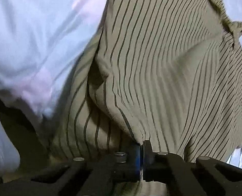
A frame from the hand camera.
Operator: Distance of the white bed sheet at column 20, row 26 relative to the surface at column 203, row 133? I need it in centimeters.
Robot: 38.2 centimetres
Operator: Tell me how far into the scene the surface at column 168, row 107 sits, measured from the camera. I need it in centimeters.
Robot: 30.3 centimetres
Operator: For this image, is the surface at column 159, row 34 less than 19 centimetres away from the camera?
Robot: no
Operator: If I'm looking through this camera, how far away is the surface at column 144, row 33? I need it in centimeters.
Robot: 27.5 centimetres
Operator: Is it the surface at column 49, row 108 or the white bed sheet at column 20, row 26 that's closer to the camera?
Robot: the white bed sheet at column 20, row 26
Operator: From where the camera stands, is the surface at column 65, row 119 or the surface at column 224, row 127 closer?
Robot: the surface at column 65, row 119
Operator: From the camera, how far is the surface at column 203, row 133? I need it in centimeters.
Robot: 37.9 centimetres
